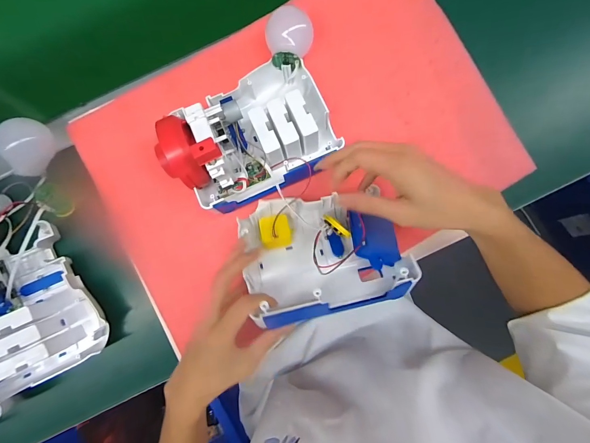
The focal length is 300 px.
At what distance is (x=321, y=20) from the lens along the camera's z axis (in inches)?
15.67

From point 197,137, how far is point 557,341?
42.2cm

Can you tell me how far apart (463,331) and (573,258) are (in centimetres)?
118.1

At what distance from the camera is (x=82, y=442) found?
774 mm

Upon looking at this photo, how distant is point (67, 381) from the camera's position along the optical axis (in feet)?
1.48

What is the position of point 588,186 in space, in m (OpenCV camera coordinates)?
(0.881, -0.104, 0.914)

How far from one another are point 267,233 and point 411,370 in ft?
0.72

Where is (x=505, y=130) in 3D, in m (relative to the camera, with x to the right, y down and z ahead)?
(0.285, -0.123, 0.413)

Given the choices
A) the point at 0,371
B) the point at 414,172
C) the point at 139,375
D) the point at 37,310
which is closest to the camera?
the point at 414,172

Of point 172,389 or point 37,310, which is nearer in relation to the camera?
point 172,389

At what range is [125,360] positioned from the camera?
0.47 meters

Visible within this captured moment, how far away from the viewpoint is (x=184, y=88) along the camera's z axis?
41.4 centimetres

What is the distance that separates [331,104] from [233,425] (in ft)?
1.87

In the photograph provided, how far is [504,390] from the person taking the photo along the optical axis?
282 millimetres

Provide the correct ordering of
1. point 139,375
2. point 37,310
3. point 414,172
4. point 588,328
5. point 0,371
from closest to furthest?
point 414,172 < point 588,328 < point 0,371 < point 37,310 < point 139,375

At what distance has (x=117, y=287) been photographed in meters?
0.45

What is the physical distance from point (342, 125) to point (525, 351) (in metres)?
0.32

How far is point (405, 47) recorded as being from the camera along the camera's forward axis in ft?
1.33

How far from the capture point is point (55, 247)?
41.3cm

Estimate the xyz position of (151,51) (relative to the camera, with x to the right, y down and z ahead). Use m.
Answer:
(-0.259, -0.307, 0.550)

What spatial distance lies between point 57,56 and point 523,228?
3.580 feet

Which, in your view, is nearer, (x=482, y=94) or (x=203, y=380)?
(x=203, y=380)
